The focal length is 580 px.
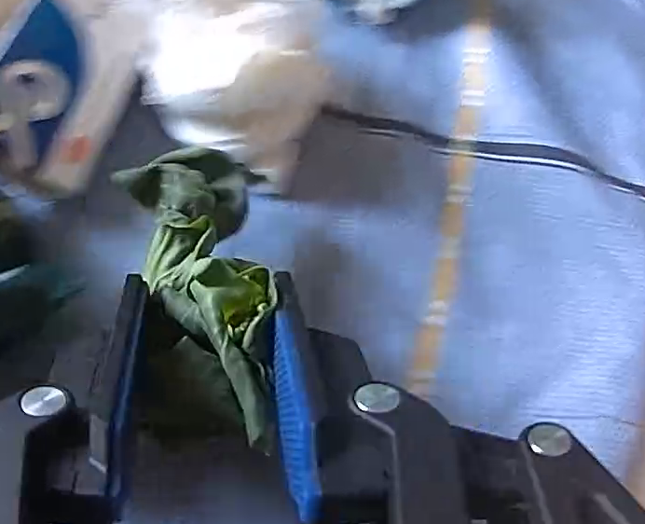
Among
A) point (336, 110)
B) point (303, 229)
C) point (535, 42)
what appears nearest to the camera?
point (303, 229)

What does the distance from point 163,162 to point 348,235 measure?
0.056 meters

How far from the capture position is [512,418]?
5.42 inches

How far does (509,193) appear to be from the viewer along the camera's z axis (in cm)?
17.0

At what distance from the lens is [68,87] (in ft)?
0.489

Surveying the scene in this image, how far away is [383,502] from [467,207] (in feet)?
0.365

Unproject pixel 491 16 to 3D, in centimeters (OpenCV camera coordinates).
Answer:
(7.1, -9.3, 20.7)

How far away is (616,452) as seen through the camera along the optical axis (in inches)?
5.20

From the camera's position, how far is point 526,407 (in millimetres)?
139

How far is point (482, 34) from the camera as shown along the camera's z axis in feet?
0.661

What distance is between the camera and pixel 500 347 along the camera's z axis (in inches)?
5.77

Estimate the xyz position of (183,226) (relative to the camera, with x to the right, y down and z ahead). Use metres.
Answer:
(-0.030, -0.008, 0.123)

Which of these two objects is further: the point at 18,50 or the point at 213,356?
the point at 18,50

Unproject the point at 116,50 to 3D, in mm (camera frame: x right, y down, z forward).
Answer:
(-64, -65, 162)

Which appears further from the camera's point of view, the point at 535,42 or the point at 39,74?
the point at 535,42

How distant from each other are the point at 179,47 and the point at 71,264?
0.067 meters

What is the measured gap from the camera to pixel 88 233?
153 mm

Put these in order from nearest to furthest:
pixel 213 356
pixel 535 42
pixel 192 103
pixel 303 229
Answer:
pixel 213 356 < pixel 192 103 < pixel 303 229 < pixel 535 42

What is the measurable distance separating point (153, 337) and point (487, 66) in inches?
5.92

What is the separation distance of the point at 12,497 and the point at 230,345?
0.055 metres

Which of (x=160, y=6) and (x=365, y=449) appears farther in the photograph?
(x=160, y=6)

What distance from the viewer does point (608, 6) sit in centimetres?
22.0

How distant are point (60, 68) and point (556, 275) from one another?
15.6cm
